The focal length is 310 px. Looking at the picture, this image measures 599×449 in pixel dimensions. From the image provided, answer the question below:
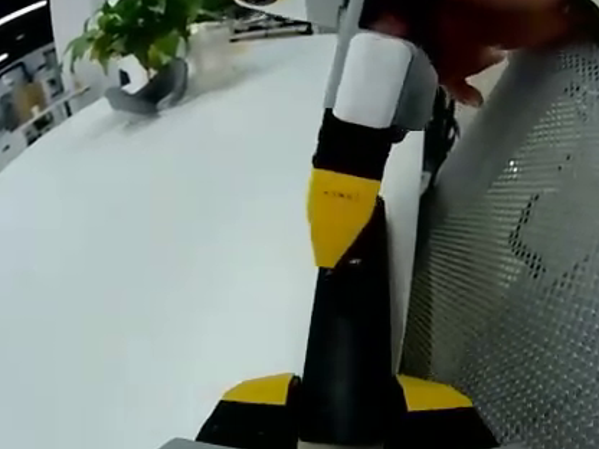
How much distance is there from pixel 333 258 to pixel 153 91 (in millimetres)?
572

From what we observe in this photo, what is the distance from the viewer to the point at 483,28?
0.094m

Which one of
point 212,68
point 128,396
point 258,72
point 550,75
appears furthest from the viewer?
point 258,72

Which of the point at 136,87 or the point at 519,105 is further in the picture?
the point at 136,87

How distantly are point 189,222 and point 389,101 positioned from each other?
183mm

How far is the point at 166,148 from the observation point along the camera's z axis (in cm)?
34.4

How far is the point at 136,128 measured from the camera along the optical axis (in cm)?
44.5

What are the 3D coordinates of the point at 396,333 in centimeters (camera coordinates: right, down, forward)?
(4.5, 5.2, 13.4)

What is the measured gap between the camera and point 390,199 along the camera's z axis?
0.212 meters

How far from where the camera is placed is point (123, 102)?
42.4cm

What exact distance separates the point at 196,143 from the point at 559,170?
1.149ft

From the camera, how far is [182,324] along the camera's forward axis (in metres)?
0.154

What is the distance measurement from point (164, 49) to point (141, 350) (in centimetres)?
55.8

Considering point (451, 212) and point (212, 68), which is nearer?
point (451, 212)

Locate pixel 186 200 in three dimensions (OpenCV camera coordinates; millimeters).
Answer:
(-97, -20, 248)

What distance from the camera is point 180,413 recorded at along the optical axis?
11.5 cm

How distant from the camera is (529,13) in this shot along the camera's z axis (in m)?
0.082

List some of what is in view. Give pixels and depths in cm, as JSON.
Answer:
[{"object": "black remote", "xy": [343, 337], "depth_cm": 11.9}, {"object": "white counter", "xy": [104, 271], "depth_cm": 19.5}]
